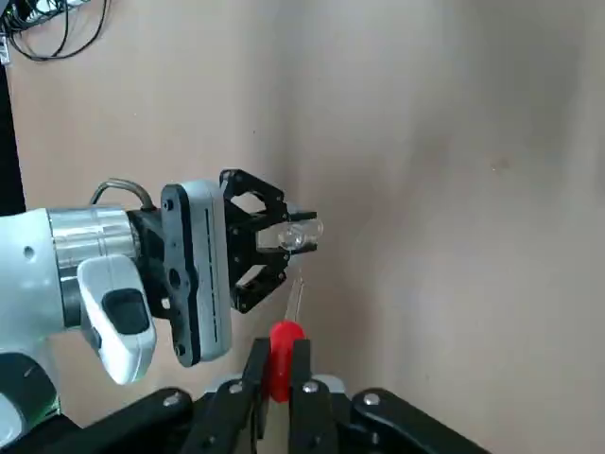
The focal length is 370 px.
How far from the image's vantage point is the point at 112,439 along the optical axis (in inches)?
3.42

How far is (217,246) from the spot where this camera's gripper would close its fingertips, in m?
0.106

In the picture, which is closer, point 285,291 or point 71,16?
point 285,291

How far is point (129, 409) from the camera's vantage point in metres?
0.100

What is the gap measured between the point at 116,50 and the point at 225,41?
1.024ft

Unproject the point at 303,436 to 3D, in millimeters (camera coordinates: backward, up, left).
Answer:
(-80, -46, 0)

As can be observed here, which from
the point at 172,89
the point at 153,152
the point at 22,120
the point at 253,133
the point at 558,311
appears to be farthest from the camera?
the point at 22,120

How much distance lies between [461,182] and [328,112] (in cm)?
20.5

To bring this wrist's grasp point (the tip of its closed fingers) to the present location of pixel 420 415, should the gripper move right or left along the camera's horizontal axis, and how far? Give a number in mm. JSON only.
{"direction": "right", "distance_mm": 39}

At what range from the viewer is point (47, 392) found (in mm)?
253

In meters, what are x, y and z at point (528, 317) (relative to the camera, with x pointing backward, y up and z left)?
(-0.420, -0.102, -0.260)

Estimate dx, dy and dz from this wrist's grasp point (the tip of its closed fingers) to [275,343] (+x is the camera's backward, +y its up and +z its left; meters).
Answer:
(0.004, 0.007, 0.003)

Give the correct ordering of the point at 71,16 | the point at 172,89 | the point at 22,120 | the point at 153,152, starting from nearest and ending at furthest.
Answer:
the point at 172,89
the point at 153,152
the point at 71,16
the point at 22,120

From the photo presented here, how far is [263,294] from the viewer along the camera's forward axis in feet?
1.191

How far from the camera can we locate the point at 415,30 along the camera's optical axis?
0.436 meters

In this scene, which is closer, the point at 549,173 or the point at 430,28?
the point at 549,173

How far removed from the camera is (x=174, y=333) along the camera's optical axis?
24.6 centimetres

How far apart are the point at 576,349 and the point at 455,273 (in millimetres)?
146

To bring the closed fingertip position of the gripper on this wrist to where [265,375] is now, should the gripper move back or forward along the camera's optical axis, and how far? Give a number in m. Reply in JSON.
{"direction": "back", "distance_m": 0.028}

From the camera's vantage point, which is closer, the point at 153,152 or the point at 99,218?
the point at 99,218

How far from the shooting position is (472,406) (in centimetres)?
47.2

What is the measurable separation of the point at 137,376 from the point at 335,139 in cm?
38.9

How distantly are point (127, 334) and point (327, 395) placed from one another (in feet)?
0.552

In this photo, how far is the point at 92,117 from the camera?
844 millimetres

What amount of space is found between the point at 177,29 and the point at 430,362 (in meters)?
0.690

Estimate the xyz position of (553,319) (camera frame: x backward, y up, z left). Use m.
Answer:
(-0.406, -0.101, -0.280)

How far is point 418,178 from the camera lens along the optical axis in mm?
462
